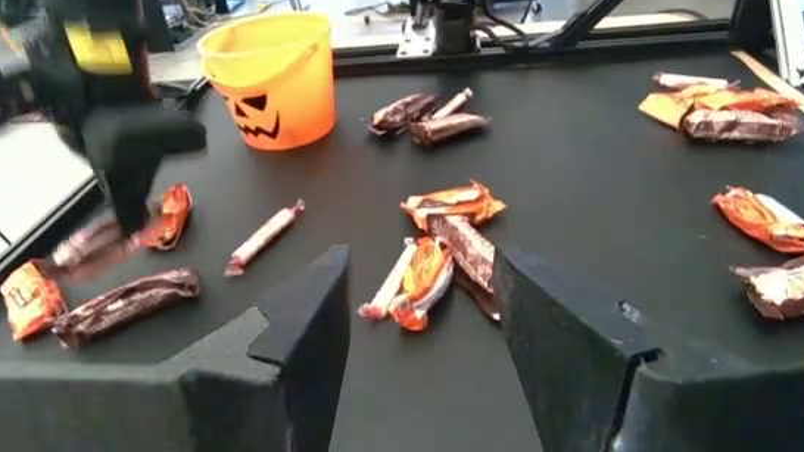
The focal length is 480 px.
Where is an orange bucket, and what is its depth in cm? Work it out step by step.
Position in the image: (265, 53)
Edge pixels: (215, 89), (331, 76)
Apparent size = sqrt((331 - 215)^2 + (89 - 76)^2) = 117 px
Actual size: about 12.1 cm
Distance = focal length * actual size / apparent size = 480 * 12.1 / 117 = 49.6 cm
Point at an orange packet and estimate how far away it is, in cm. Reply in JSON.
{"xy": [469, 202], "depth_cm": 38.0}
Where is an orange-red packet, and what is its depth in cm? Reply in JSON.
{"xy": [756, 214], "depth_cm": 33.4}
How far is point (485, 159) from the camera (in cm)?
46.2
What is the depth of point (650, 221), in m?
0.362
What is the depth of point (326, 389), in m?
0.079
